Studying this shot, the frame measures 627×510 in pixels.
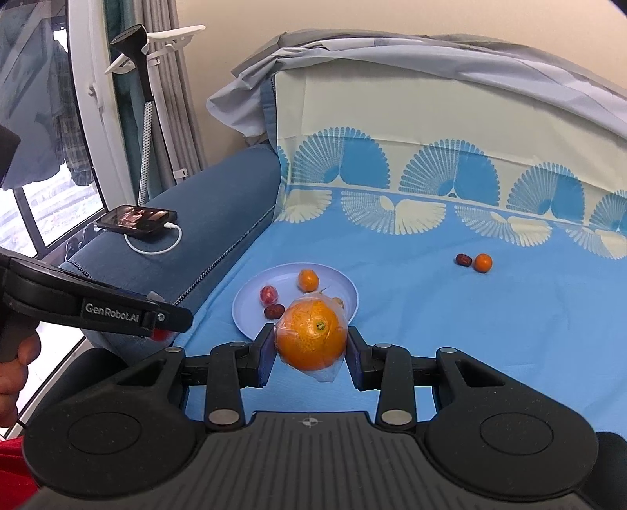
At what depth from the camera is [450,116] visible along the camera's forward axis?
618 millimetres

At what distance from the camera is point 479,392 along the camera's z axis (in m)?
0.06

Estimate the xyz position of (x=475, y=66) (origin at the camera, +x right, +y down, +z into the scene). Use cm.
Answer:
(40.8, -48.7, 52.0)

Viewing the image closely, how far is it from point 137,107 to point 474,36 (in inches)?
42.57

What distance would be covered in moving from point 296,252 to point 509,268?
444mm

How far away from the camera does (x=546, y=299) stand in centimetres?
39.9

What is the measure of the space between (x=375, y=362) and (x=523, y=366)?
14.28 inches

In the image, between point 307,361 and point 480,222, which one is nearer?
point 307,361

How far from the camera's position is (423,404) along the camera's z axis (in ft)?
0.98

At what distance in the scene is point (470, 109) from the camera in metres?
0.59

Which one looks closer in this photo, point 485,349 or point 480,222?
point 485,349

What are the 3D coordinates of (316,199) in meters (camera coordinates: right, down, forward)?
(0.014, -0.172, 0.780)

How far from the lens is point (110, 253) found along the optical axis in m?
0.37

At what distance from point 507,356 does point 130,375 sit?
0.43 metres

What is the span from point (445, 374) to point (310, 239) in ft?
1.93

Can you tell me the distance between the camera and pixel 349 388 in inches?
13.44

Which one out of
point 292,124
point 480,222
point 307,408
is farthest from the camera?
point 292,124

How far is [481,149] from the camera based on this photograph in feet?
2.04

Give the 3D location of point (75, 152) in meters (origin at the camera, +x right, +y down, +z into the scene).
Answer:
(-1.548, -0.722, 1.349)

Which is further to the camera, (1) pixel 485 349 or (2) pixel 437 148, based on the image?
(2) pixel 437 148

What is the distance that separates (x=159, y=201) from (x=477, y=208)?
755 mm

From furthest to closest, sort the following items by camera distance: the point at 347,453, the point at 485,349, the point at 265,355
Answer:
the point at 485,349
the point at 265,355
the point at 347,453

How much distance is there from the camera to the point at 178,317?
0.16 m
